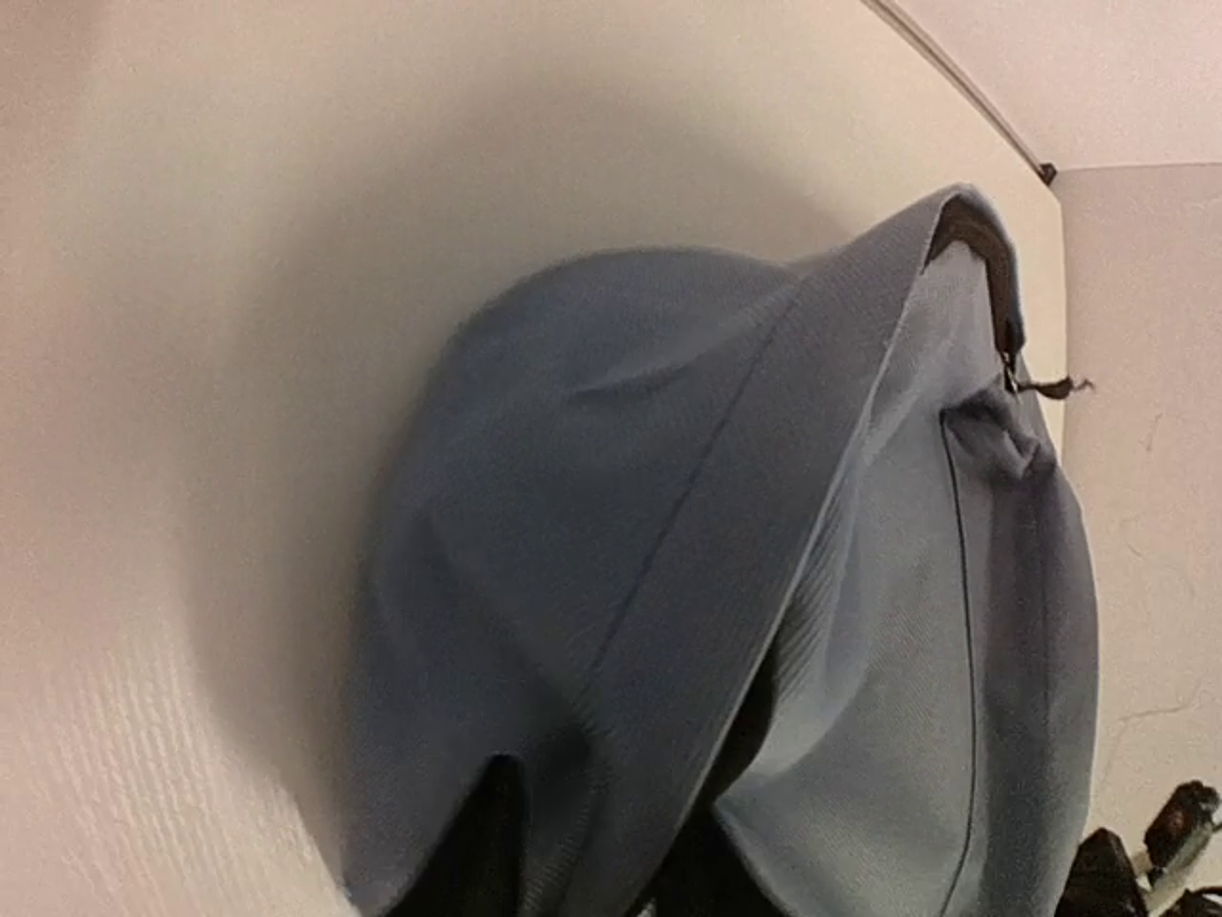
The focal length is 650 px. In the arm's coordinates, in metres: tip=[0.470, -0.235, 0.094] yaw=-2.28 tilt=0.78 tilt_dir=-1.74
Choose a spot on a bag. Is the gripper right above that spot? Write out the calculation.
Bag: at (728, 619)
Going straight down, the gripper lands at: (402, 642)
Error right in the picture ≈ 0.006 m
Error up in the picture ≈ 0.030 m
Picture right, in the arm's axes = (cos(yaw), sin(yaw)) = (cos(-2.28), sin(-2.28)) = (-0.651, -0.759)
Picture up, in the arm's axes = (-sin(yaw), cos(yaw)) = (0.759, -0.651)
Move = error right * picture right + error up * picture up = 0.006 * (-0.651, -0.759) + 0.030 * (0.759, -0.651) = (0.019, -0.024) m
Target = tip + move = (0.470, -0.235) + (0.019, -0.024) = (0.489, -0.259) m
Distance to move = sqrt(0.019^2 + (-0.024)^2) = 0.031 m
Lined up (within 0.02 m)? 0.031 >= 0.02, so no
